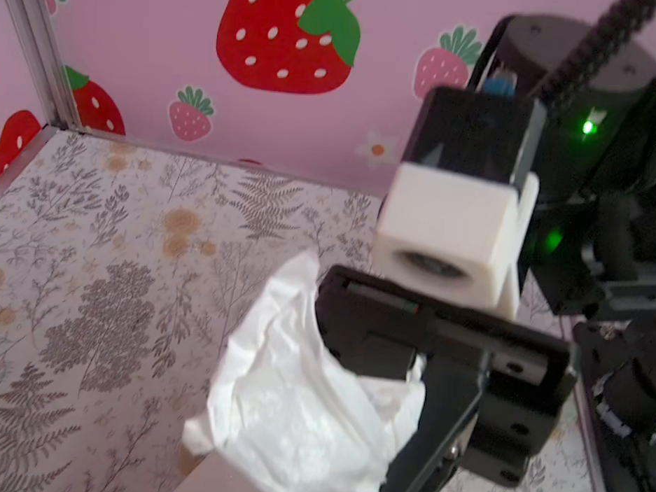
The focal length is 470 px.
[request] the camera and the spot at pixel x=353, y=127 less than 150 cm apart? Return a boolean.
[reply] true
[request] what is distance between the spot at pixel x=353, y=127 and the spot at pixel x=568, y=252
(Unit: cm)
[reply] 45.8 cm
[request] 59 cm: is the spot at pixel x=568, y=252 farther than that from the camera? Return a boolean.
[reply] false
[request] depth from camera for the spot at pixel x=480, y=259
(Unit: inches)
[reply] 4.4 in
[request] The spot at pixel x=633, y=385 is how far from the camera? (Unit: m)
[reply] 0.450 m
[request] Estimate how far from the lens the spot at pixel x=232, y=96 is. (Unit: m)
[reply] 0.672 m
